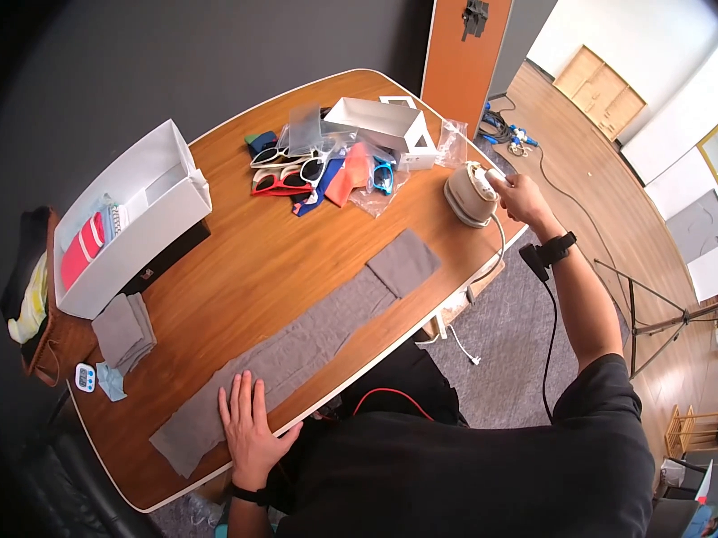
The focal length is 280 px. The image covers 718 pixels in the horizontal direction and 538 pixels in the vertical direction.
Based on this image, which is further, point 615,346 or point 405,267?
point 405,267

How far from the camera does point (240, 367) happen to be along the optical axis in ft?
1.436

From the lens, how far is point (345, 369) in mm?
451

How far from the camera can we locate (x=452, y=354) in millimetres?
1107

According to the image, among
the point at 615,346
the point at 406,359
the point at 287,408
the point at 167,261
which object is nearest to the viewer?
the point at 615,346

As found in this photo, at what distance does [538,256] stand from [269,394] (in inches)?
20.36

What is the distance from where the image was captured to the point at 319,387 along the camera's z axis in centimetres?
43.8

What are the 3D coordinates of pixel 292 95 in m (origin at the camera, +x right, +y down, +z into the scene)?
(-0.208, -0.512, 0.684)

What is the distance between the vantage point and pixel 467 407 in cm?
102.7

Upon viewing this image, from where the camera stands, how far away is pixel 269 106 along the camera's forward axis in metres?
0.662

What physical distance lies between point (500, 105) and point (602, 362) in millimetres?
2176

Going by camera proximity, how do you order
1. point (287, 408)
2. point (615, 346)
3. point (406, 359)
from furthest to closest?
point (406, 359)
point (287, 408)
point (615, 346)

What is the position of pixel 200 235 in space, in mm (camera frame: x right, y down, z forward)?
(-338, -73, 515)

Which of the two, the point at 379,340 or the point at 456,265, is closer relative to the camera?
the point at 379,340

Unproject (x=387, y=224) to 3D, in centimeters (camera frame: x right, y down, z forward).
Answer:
(5.7, -9.0, 55.0)

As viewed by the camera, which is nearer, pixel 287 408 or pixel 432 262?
pixel 287 408

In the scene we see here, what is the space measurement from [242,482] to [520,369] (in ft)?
4.130

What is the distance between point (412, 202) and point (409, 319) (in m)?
0.249

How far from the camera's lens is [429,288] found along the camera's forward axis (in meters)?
0.510

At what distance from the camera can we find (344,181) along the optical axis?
546mm

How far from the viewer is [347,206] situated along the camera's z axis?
55.9 cm

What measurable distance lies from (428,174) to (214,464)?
752 millimetres

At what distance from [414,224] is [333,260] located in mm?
182
